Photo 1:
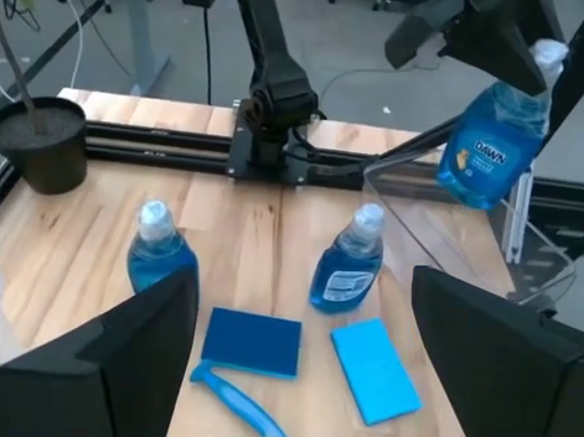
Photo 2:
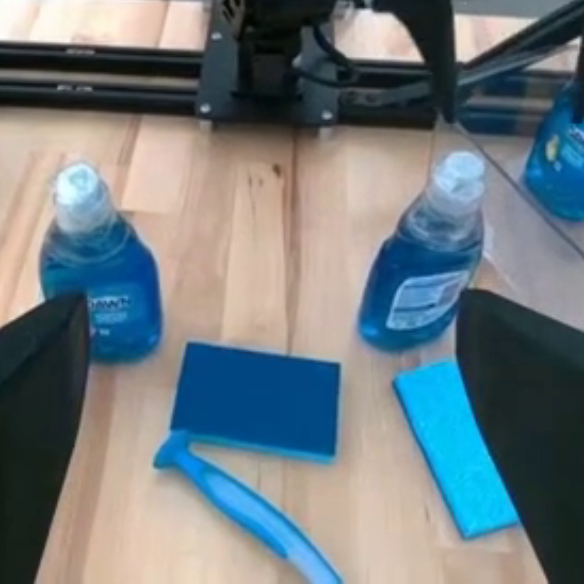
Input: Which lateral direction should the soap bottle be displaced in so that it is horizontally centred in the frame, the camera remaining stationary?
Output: left
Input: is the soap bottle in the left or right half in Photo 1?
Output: left
